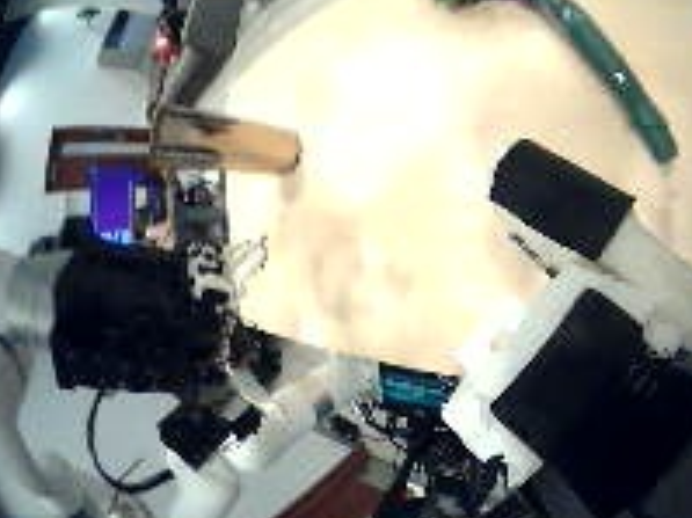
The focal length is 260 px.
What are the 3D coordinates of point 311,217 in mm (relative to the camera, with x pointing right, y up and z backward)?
(-73, 86, -548)

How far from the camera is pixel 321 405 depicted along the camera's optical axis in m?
0.447

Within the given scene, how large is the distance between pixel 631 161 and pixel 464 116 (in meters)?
0.230

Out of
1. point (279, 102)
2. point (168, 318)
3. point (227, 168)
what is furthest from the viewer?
point (279, 102)

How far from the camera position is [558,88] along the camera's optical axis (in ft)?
0.736

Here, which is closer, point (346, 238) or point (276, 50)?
point (346, 238)

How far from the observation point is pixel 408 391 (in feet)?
1.652

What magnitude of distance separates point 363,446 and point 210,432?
1851 millimetres

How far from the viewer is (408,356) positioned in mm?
433

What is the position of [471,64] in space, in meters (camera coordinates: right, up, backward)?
(0.166, 0.282, -0.294)

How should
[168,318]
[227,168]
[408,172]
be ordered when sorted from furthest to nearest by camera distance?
[227,168]
[408,172]
[168,318]

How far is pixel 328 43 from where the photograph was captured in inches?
18.35

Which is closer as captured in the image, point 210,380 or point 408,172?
point 210,380

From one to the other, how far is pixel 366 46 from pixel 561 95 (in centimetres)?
35.0

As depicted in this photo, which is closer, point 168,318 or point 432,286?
point 168,318

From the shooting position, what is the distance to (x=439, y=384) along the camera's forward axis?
0.457 metres

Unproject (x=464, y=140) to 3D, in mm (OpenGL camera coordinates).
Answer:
(159, 166, -323)

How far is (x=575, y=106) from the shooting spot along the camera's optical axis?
215mm

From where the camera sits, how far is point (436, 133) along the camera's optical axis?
34.8 centimetres

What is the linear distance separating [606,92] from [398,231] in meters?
0.360

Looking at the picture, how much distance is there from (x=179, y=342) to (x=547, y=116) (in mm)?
456

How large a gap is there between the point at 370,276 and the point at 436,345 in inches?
6.45

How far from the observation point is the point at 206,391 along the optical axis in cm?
23.0
